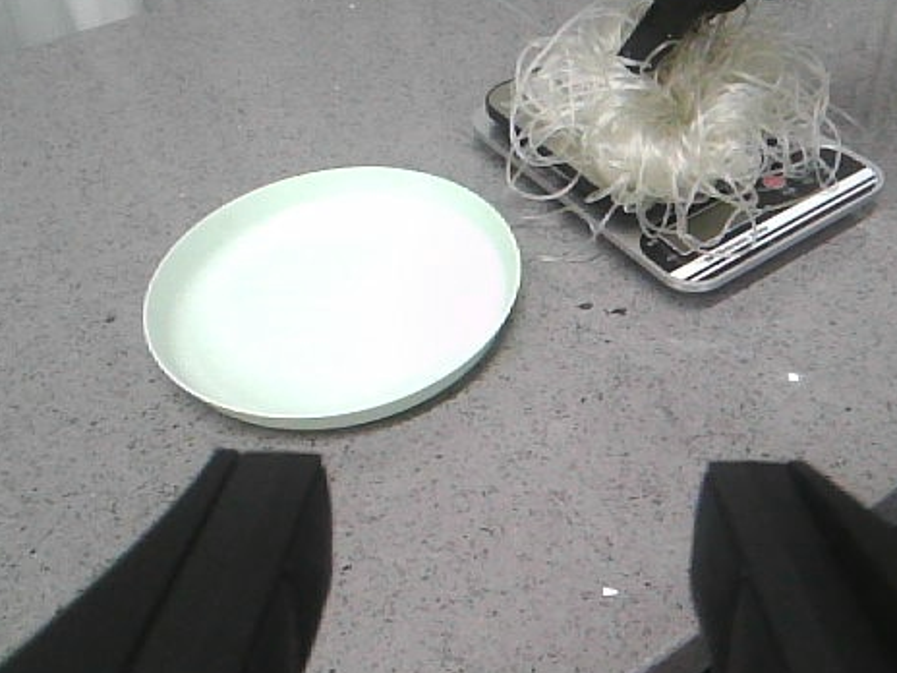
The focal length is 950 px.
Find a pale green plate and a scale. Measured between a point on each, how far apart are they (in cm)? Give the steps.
Pale green plate: at (333, 298), depth ≈ 47.8 cm
Scale: at (797, 207), depth ≈ 48.8 cm
Offset in the image plane ≈ 24.1 cm
Depth offset = 48.8 - 47.8 = 1.0 cm
Straight-line distance = sqrt(offset in the image plane^2 + depth offset^2) = sqrt(24.1^2 + 1.0^2) = 24.1 cm
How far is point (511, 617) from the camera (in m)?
0.352
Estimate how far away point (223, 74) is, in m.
0.670
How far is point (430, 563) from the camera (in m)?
0.370
